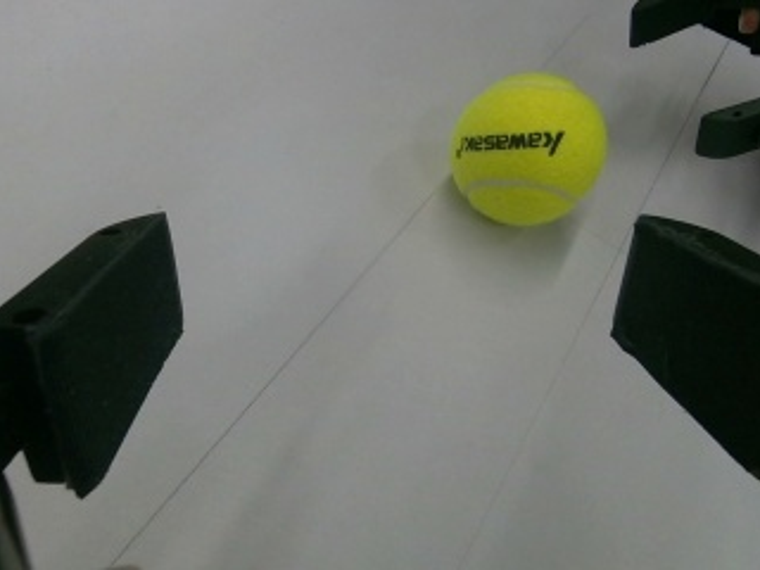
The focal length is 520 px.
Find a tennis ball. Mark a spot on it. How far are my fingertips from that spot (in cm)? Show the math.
Where the fingertips would meet: pixel (388, 263), depth ≈ 10.8 cm
Tennis ball: pixel (528, 148), depth ≈ 20.5 cm
Ahead = object depth - fingertip depth = 20.5 - 10.8 = 9.7 cm
Right of the fingertips ≈ 6.0 cm
Down from the fingertips ≈ -5.0 cm
Total distance = sqrt(ahead^2 + right^2 + down^2) = sqrt(9.7^2 + 6.0^2 + (-5.0)^2) = 12.5 cm
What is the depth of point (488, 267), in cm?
24.1
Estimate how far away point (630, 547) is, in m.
0.187
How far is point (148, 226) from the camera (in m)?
0.088
